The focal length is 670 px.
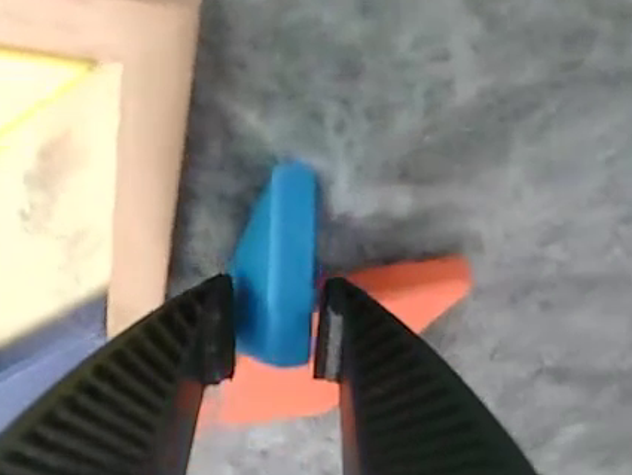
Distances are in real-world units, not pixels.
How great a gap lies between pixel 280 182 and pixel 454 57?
0.112 feet

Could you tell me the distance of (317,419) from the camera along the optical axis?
16.5cm

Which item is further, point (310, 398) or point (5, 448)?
point (310, 398)

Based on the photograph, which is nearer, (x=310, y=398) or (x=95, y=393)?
(x=95, y=393)

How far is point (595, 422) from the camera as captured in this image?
0.567 feet

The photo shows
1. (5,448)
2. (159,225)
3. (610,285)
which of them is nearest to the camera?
(5,448)

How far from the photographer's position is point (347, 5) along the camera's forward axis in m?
0.096

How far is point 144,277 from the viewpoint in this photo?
4.71 inches

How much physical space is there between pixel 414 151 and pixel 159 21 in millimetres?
48

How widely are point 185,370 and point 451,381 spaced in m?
0.040

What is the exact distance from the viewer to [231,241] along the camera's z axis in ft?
0.407

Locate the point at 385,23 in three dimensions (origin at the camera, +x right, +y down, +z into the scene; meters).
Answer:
(0.010, -0.032, 0.098)

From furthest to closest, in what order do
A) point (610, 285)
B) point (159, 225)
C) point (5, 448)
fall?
point (610, 285), point (159, 225), point (5, 448)

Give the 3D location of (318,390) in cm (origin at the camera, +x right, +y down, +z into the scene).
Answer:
(0.1, 3.1, 14.0)

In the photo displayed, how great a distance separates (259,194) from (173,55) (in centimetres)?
3.4

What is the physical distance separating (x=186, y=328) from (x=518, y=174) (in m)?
0.063

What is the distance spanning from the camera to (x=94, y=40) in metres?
0.087

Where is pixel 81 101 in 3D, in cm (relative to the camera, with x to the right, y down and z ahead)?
(-3.6, -2.1, 10.1)

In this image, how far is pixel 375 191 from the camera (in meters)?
0.119

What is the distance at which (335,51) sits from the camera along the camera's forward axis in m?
0.100

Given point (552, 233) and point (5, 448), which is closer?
point (5, 448)

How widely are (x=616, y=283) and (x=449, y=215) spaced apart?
4.2cm

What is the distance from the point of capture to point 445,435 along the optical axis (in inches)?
3.59
